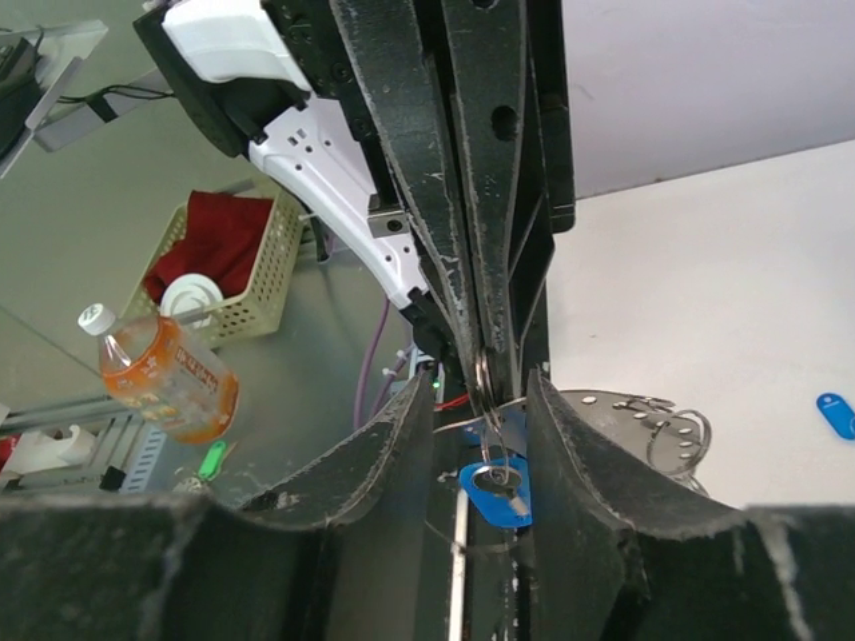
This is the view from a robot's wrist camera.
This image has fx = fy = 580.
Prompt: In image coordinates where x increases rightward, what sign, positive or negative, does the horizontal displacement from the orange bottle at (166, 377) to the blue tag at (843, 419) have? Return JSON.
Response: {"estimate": "positive"}

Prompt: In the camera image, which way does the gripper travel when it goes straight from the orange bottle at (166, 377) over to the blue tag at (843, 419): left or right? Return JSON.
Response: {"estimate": "right"}

